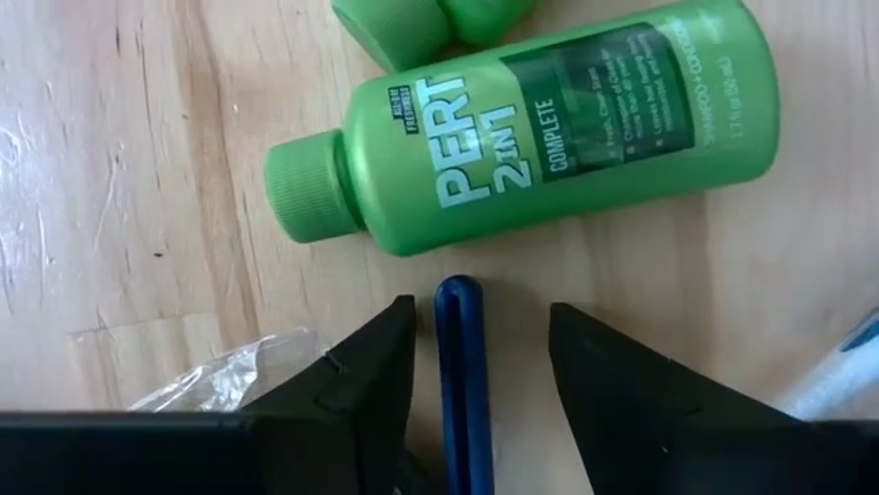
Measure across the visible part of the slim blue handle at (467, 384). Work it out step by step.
Actual span ≈ 1.1 cm
Opposite edges: (442, 386), (487, 384)
Span in the image = sqrt((487 - 442)^2 + (386 - 384)^2) = 45 px
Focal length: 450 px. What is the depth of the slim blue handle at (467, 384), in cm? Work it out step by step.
Distance = focal length * actual span / span in the image = 450 * 1.1 / 45 = 11.0 cm
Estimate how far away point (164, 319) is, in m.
0.117
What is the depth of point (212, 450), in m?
0.035
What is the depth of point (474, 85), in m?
0.079
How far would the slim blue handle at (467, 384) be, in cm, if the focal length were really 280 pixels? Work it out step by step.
Distance = focal length * actual span / span in the image = 280 * 1.1 / 45 = 6.8 cm
